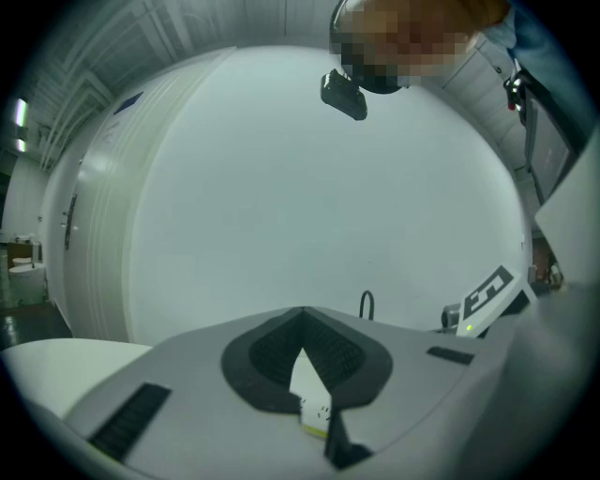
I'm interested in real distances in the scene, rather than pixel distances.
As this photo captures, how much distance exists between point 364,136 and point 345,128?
54 mm

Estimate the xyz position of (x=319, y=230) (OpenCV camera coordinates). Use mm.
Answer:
(39, -18, 304)

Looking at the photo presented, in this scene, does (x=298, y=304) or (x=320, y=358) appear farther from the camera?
(x=298, y=304)

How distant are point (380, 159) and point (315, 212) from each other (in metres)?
0.228

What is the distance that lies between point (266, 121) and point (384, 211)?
0.378 m

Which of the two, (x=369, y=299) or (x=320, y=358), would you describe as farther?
(x=369, y=299)

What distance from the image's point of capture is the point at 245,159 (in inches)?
11.76

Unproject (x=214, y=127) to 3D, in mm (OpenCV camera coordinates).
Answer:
(-241, -307, 295)

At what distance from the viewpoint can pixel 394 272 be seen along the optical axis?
12.16 inches

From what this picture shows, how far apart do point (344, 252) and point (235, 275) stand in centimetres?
24.9

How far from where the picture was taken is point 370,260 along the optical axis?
30.7 cm

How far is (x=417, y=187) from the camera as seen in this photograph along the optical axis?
1.034 ft

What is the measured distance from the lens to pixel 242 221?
0.298 meters

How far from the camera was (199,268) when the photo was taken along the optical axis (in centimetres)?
29.2

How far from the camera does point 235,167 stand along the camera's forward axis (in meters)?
0.298

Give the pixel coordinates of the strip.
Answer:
(314, 398)

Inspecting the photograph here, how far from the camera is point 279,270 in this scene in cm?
30.1

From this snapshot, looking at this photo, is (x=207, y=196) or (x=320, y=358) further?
(x=207, y=196)
